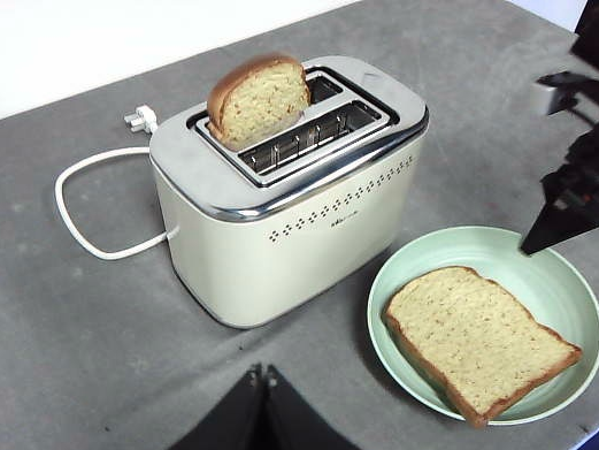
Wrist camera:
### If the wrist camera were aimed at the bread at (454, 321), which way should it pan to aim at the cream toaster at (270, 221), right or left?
Left

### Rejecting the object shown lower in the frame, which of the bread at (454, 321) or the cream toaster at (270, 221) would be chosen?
The cream toaster

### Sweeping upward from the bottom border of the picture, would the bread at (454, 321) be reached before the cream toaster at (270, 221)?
Yes

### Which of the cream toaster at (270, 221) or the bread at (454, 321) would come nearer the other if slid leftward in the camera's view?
The bread

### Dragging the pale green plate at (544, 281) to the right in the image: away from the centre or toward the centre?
Away from the centre

